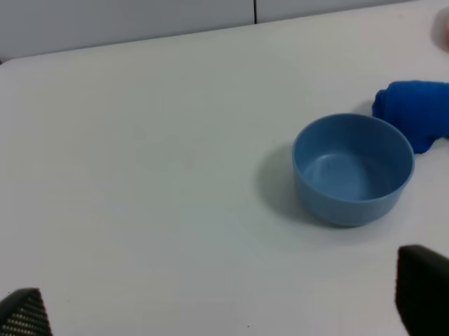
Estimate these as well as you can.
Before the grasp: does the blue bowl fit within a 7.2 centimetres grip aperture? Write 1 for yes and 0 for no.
0

